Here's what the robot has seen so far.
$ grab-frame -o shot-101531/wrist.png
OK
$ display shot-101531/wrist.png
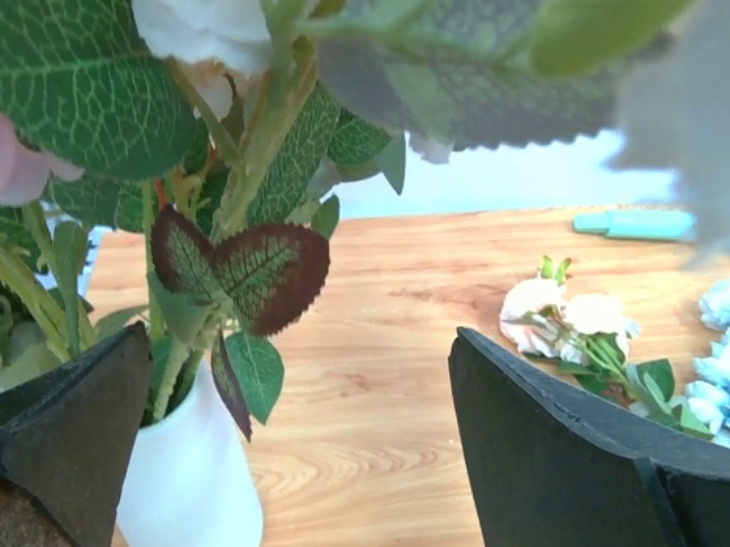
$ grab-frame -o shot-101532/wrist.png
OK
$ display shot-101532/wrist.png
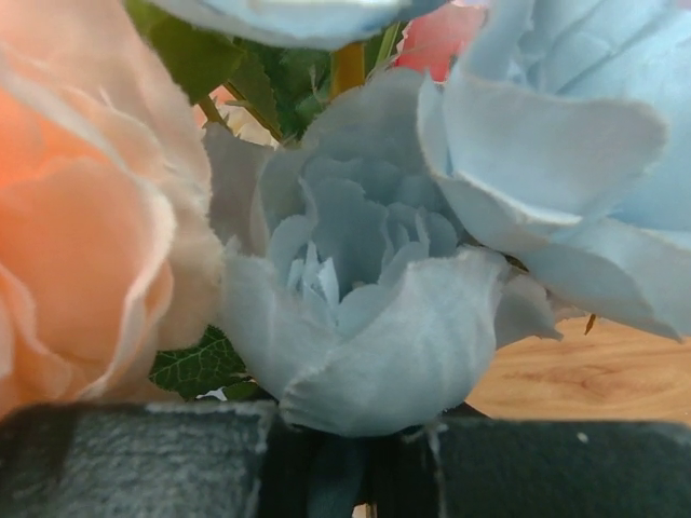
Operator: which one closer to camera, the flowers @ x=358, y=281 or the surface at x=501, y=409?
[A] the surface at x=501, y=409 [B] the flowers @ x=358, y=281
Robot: [B]
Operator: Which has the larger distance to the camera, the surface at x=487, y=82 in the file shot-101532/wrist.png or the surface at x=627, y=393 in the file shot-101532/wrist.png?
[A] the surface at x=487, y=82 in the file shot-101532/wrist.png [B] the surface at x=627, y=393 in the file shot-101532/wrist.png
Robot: [B]
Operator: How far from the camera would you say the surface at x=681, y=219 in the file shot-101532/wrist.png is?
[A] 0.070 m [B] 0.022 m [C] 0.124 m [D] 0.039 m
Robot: [A]
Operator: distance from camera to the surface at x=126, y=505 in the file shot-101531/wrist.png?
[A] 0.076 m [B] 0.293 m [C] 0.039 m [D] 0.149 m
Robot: [B]
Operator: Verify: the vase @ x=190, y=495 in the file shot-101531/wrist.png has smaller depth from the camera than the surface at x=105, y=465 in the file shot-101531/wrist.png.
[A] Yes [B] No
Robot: [B]
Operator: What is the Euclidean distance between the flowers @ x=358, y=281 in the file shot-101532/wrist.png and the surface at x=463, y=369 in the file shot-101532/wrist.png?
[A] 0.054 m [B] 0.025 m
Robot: [B]
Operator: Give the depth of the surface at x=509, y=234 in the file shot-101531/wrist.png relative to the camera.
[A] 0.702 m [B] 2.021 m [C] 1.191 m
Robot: [A]
